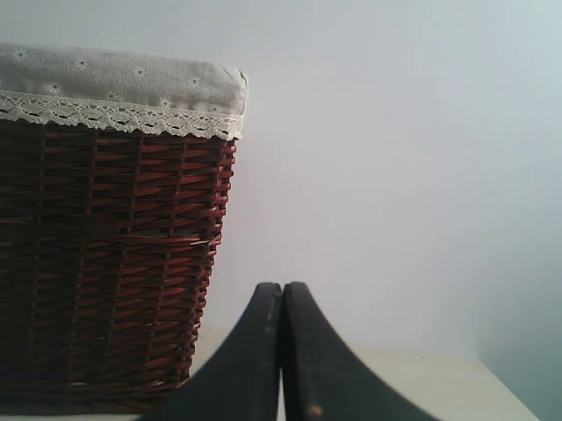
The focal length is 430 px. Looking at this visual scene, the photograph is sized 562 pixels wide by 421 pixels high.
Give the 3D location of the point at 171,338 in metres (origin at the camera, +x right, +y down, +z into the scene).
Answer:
(-0.117, 0.158, 0.471)

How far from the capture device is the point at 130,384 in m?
0.467

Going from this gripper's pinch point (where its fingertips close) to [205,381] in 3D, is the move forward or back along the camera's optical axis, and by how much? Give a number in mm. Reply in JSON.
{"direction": "back", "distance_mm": 49}

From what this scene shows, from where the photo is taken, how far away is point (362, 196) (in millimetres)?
667

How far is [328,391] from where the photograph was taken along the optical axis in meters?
0.068

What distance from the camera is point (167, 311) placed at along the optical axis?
45.9 centimetres

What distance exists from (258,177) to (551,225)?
0.470 m

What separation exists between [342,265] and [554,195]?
34.8cm

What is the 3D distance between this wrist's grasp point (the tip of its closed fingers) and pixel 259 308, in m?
0.023

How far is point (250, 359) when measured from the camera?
0.079 m

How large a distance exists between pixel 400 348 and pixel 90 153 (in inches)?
22.99

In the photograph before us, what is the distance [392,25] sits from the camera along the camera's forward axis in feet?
2.013

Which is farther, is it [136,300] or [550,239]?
[550,239]

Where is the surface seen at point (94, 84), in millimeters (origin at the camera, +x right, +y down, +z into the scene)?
(-161, -95, 379)

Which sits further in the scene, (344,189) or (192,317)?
(344,189)

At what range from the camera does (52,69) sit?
0.369 m

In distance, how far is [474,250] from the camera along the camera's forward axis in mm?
696

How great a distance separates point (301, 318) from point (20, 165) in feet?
1.250

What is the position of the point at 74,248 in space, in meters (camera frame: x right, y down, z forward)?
(-0.195, 0.052, 0.414)

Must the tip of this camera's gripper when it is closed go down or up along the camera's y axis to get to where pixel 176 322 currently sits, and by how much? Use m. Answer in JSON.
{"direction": "down", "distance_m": 0.107}

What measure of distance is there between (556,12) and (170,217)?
607 millimetres

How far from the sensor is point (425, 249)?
2.270 ft

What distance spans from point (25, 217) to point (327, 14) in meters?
0.454

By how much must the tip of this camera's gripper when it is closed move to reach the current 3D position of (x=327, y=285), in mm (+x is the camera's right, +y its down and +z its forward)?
(78, 116, 577)
